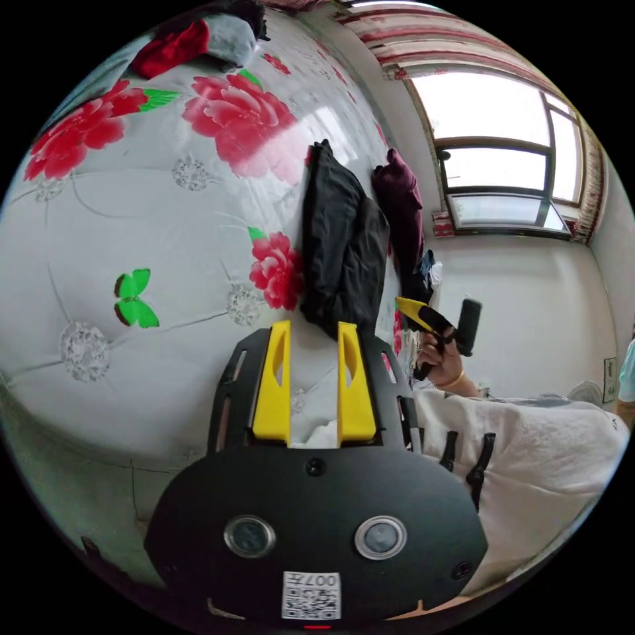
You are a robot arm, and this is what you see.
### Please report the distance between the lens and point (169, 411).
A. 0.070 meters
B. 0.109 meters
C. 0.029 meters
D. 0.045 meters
B.

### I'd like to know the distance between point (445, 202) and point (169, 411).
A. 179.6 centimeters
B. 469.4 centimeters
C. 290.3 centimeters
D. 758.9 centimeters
C.

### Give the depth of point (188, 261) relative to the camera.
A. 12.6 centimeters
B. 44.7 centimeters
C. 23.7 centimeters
A.

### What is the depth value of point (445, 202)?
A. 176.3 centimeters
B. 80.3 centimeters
A.

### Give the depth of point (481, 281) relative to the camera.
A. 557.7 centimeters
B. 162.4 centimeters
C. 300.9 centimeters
B.

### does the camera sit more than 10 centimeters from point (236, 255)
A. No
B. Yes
B.

